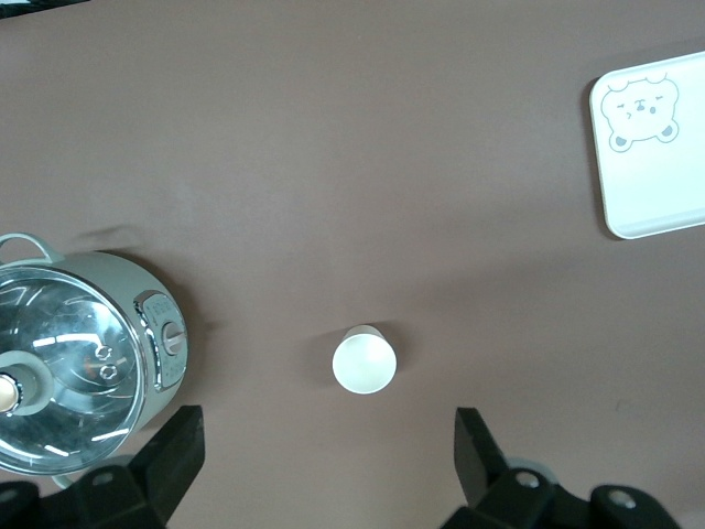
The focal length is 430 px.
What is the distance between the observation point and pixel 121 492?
0.10m

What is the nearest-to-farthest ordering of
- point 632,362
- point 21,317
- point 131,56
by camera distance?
point 21,317
point 131,56
point 632,362

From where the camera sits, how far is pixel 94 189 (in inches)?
22.81

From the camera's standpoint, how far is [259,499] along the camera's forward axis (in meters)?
0.64

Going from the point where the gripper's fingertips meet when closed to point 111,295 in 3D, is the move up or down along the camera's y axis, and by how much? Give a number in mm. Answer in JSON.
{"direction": "up", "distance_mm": 33}

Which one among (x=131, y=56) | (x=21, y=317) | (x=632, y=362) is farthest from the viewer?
(x=632, y=362)

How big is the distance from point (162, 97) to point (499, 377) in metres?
0.60

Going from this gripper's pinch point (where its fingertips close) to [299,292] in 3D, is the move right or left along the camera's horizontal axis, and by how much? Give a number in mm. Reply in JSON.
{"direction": "left", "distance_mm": 69}

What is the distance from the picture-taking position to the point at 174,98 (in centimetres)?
56.5

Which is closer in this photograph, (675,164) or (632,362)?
(675,164)

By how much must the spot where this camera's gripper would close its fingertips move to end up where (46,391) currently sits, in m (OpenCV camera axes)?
(-0.315, 0.067, 0.280)

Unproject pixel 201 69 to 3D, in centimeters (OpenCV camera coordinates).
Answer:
(-20.5, -26.3, 56.1)

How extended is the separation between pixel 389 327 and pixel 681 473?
0.49 m

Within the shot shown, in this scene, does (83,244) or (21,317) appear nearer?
(21,317)

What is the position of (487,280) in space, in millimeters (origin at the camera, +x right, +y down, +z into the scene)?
(183, 16, 596)

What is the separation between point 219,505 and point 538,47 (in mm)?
789

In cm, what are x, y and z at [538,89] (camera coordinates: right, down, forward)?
(24.2, -23.9, 56.4)

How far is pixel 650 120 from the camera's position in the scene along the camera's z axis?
56.5cm

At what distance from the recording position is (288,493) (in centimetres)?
63.5

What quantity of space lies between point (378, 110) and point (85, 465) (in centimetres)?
56.6

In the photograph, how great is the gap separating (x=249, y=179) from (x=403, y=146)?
21.3 centimetres

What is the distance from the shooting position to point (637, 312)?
1.972 ft

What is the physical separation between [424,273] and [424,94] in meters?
0.24

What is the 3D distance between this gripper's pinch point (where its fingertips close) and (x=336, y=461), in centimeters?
51.5

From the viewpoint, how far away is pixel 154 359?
487 millimetres

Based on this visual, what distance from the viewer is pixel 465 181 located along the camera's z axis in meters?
0.58
